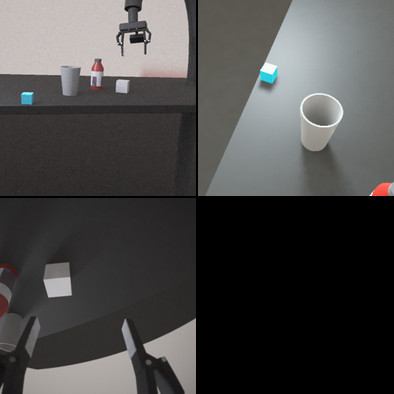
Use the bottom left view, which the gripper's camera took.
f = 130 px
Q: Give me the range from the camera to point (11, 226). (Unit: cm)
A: about 15.2 centimetres
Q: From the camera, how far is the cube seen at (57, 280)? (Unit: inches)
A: about 8.2 inches
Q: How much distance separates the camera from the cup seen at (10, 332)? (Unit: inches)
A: about 10.6 inches
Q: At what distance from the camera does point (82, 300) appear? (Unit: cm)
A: about 33.8 centimetres
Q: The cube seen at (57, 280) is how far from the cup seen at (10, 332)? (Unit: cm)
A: about 21.8 centimetres
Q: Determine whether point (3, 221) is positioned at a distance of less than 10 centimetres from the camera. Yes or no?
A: no
